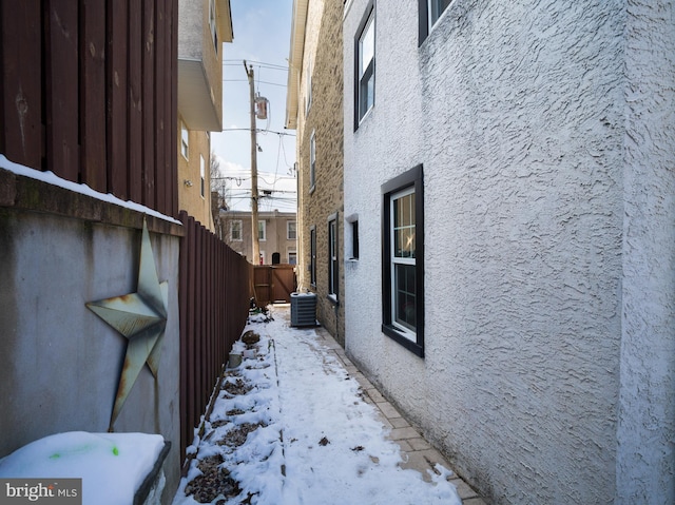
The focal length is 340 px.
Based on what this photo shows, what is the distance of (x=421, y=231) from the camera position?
3.30 meters

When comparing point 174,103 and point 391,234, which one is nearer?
point 174,103

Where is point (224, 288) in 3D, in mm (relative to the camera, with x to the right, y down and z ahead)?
(-1694, 536, 5125)

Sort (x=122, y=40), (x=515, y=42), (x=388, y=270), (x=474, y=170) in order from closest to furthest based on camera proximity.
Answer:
(x=122, y=40), (x=515, y=42), (x=474, y=170), (x=388, y=270)

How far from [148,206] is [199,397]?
2.12m

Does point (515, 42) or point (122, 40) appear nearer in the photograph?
point (122, 40)

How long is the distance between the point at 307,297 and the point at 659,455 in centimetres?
772

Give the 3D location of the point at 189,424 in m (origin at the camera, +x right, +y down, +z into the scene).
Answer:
(-1.27, 1.47, 2.93)

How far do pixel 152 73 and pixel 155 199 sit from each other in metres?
0.79

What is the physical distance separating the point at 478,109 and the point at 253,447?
3307 millimetres

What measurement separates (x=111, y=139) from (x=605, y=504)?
2783mm

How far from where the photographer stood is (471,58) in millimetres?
2537

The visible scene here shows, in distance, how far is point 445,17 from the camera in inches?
116

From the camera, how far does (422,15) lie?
132 inches

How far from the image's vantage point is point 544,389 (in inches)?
75.0

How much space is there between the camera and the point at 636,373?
1516mm

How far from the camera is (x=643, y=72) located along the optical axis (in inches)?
59.0

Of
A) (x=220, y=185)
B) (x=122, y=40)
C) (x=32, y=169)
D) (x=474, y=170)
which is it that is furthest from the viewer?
(x=220, y=185)

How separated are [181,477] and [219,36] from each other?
10604mm

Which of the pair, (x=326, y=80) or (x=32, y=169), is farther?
(x=326, y=80)

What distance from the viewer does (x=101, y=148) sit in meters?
1.46

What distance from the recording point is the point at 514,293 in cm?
213

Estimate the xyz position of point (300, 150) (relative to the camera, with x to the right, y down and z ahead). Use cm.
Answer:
(-149, -406, 1362)
